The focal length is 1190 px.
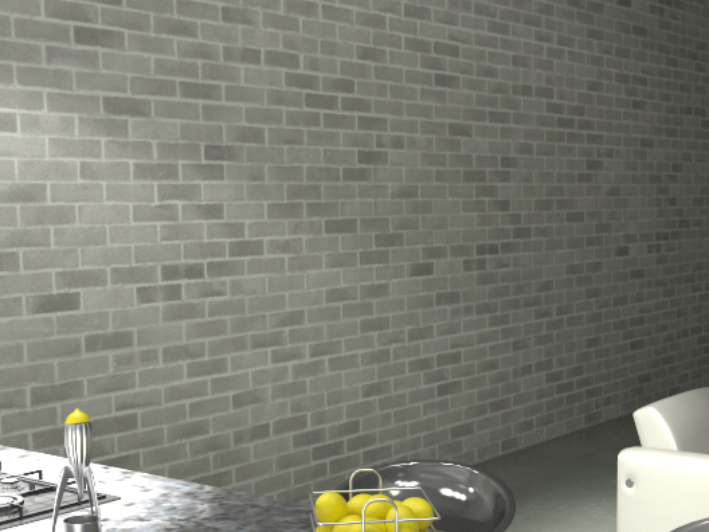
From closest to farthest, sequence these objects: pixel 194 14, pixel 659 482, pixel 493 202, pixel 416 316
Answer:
pixel 659 482, pixel 194 14, pixel 416 316, pixel 493 202

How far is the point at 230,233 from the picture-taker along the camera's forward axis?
5.47 m

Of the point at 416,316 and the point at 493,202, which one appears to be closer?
the point at 416,316

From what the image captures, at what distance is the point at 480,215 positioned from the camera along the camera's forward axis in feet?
23.1

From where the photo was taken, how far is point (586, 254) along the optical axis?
8074 millimetres

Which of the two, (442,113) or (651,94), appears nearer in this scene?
(442,113)

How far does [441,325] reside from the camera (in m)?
6.77

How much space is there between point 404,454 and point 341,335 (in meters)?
0.89

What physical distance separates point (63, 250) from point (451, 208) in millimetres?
2686

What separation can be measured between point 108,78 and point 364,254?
5.94 ft

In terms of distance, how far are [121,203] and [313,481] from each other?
1815 millimetres

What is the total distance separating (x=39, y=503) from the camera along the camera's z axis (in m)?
2.44

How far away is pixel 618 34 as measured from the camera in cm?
834

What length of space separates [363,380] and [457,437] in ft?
3.20

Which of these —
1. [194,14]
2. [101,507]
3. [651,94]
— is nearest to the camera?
[101,507]

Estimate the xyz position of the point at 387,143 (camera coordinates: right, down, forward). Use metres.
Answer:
(0.18, -0.65, 6.35)

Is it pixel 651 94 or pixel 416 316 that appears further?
pixel 651 94

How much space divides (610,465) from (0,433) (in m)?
3.82

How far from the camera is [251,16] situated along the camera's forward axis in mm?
5549

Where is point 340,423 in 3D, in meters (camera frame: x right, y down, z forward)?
(-0.07, 0.81, 6.10)

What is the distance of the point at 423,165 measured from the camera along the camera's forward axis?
21.7 feet

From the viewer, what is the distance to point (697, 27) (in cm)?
936

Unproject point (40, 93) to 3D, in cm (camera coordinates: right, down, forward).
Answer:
(-120, -66, 467)
